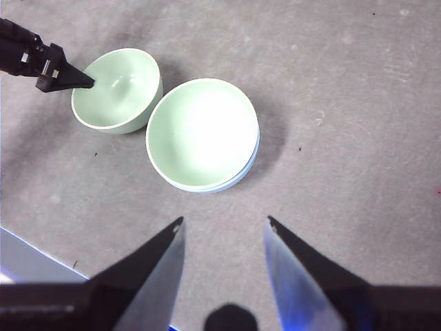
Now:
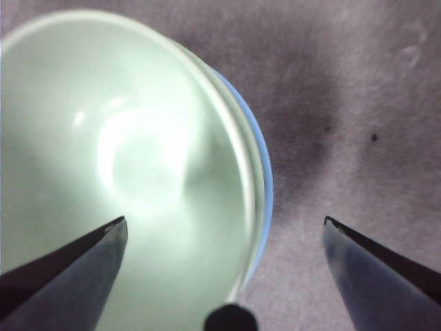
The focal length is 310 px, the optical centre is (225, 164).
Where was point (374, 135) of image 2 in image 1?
[300, 148]
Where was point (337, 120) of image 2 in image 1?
[287, 140]
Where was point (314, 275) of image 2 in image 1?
[266, 202]
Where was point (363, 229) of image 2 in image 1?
[290, 184]
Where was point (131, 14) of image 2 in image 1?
hidden
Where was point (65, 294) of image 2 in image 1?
on the gripper
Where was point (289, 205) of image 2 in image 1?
[261, 171]
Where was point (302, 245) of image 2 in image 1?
[263, 189]
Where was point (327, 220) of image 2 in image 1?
on the gripper
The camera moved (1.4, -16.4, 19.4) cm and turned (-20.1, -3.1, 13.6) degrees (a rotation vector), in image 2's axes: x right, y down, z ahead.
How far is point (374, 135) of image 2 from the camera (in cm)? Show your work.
Match in image 1: (300, 148)
Lens distortion: small
Without the rotation = (300, 148) rotated by (20.1, 3.1, -13.6) degrees = (306, 10)
Parallax in y = 10 − 135 = -125 px
Pixels from centre = 10 − 164 = -154 px
Depth = (focal length × move down − pixels from centre × move ahead) ÷ parallax = (310 × (-16.4) − (-154) × 19.4) ÷ (-125) = (-5084 − (-2987.6)) ÷ (-125) = -2096.4 ÷ (-125) = 16.8 cm
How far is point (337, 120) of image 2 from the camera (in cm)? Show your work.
Match in image 1: (287, 140)
Lens distortion: small
Without the rotation = (287, 140) rotated by (20.1, 3.1, -13.6) degrees = (290, 4)
Parallax in y = 4 − 120 = -116 px
Pixels from centre = 4 − 164 = -160 px
Depth = (focal length × move down − pixels from centre × move ahead) ÷ parallax = (310 × (-16.4) − (-160) × 19.4) ÷ (-116) = (-5084 − (-3104)) ÷ (-116) = -1980 ÷ (-116) = 17.1 cm
